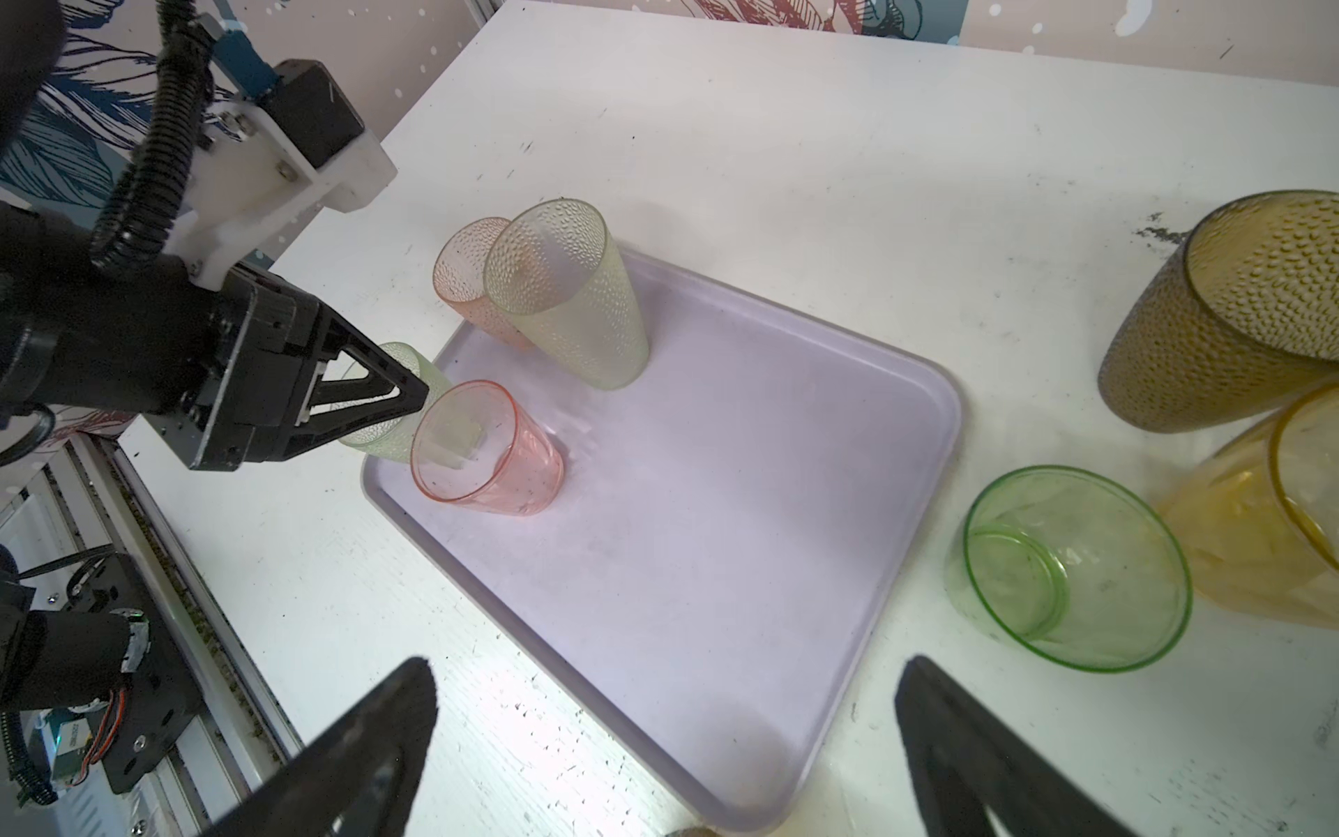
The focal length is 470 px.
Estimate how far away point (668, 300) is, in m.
0.378
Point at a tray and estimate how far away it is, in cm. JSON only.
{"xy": [694, 582], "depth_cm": 29.0}
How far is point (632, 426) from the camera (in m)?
0.344
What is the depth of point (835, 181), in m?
0.382
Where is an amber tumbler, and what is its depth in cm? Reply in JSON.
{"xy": [1224, 341], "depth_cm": 18.5}
